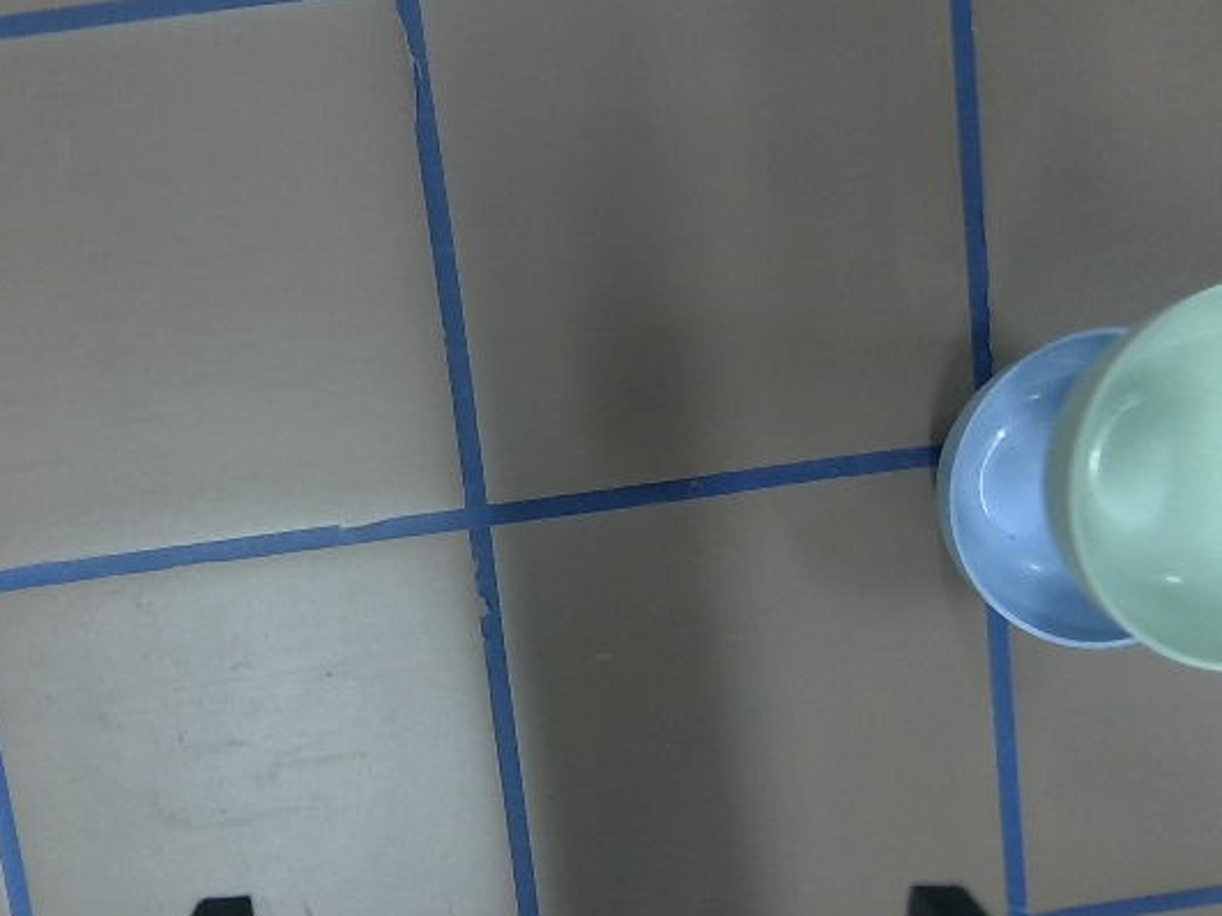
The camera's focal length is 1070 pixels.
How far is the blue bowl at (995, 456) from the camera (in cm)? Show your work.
Real size ~ 12.1 cm
Edges: (1029, 355), (1037, 633)
Size in pixels = sqrt((1037 - 1029)**2 + (633 - 355)**2) = 278 px
Depth = focal length * real size / size in pixels = 1070 * 12.1 / 278 = 46.6 cm
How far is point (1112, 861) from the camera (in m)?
0.528
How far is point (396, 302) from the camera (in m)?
0.481
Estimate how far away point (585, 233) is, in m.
0.481
